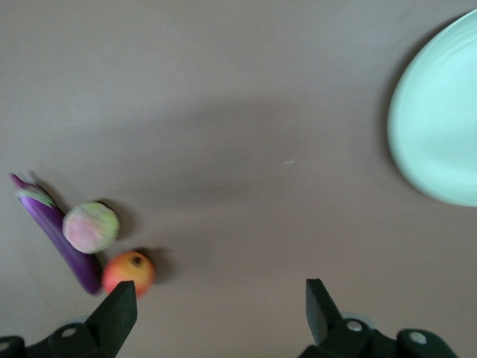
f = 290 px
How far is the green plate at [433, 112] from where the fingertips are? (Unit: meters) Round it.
0.34 meters.
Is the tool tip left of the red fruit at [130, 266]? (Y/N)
N.
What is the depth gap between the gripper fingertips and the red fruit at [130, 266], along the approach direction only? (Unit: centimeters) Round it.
27 centimeters.
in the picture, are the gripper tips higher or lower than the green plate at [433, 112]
Lower.
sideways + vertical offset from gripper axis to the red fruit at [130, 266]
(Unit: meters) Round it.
Left by 0.16 meters, down by 0.11 meters.
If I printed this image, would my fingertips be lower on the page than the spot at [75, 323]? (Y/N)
N.
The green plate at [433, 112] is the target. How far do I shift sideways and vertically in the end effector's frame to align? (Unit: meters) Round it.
Right by 0.25 meters, up by 0.12 meters.
